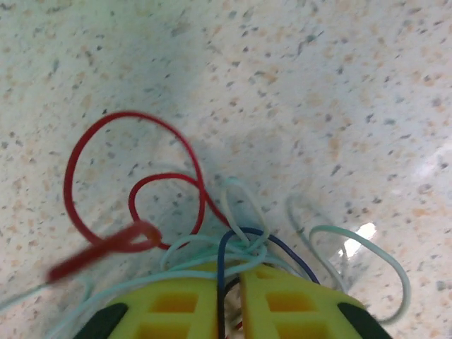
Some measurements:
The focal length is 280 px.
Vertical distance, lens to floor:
97 mm
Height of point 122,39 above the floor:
0 mm
